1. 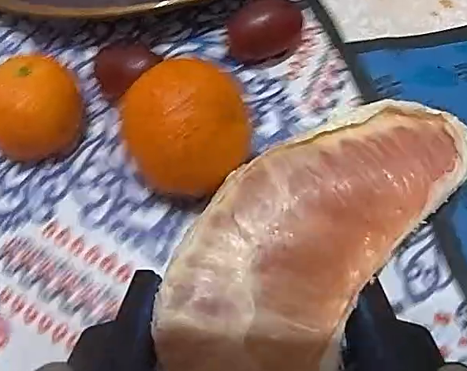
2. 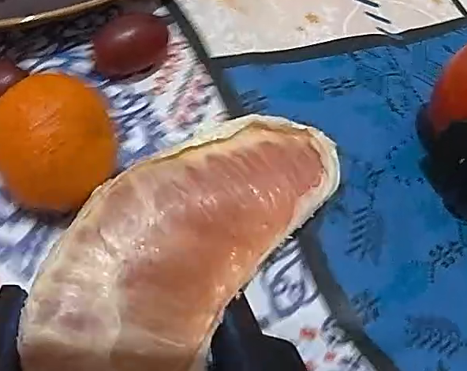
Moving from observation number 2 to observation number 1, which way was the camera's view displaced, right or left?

Left.

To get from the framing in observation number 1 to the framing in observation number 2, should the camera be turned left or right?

Right.

